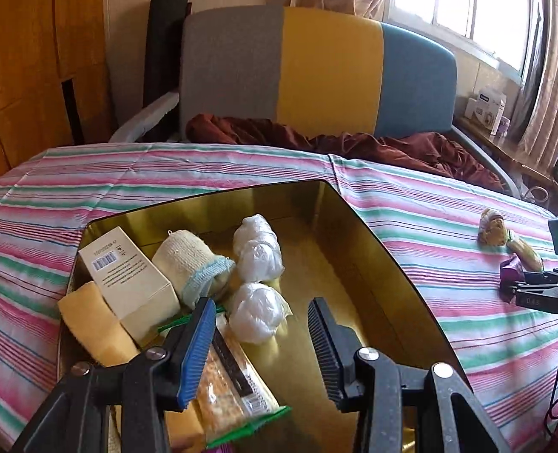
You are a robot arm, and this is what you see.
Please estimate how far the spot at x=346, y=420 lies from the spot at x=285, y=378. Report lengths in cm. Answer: The distance from the spot at x=346, y=420 to the spot at x=285, y=378 is 6 centimetres.
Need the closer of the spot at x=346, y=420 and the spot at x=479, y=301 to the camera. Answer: The spot at x=346, y=420 and the spot at x=479, y=301 differ in depth, and the closer of them is the spot at x=346, y=420.
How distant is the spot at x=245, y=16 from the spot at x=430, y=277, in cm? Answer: The distance separating the spot at x=430, y=277 and the spot at x=245, y=16 is roughly 98 centimetres.
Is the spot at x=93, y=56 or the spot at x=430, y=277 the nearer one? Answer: Weighing the spot at x=93, y=56 against the spot at x=430, y=277 for camera distance, the nearer is the spot at x=430, y=277.
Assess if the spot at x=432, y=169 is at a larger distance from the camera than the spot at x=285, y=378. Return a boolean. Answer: True
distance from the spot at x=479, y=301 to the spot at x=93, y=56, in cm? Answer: Measured in 3D, the distance from the spot at x=479, y=301 to the spot at x=93, y=56 is 151 centimetres.
